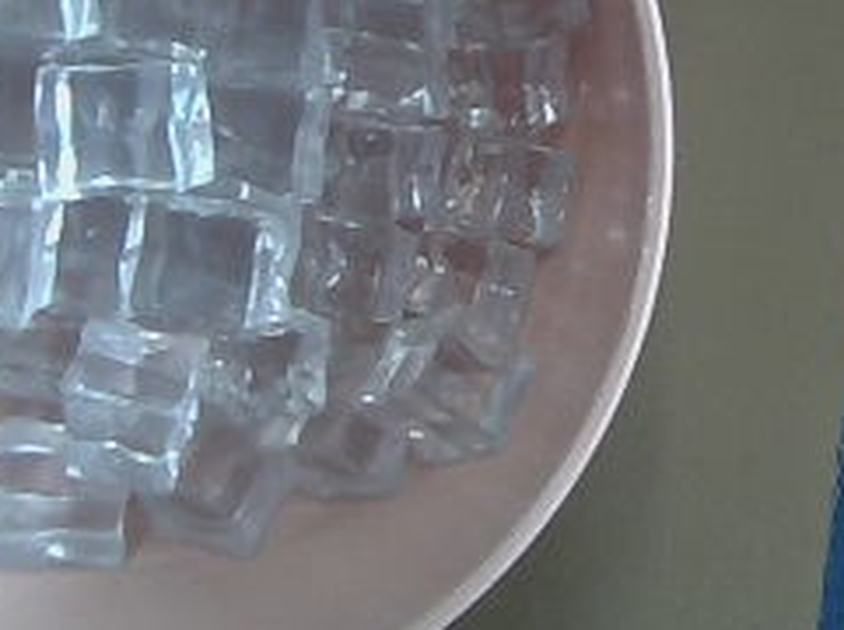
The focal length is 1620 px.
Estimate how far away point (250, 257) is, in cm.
30.0
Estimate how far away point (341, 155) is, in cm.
30.0
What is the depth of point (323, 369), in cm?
30.5
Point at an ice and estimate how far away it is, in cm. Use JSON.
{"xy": [124, 110], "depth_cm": 29.7}
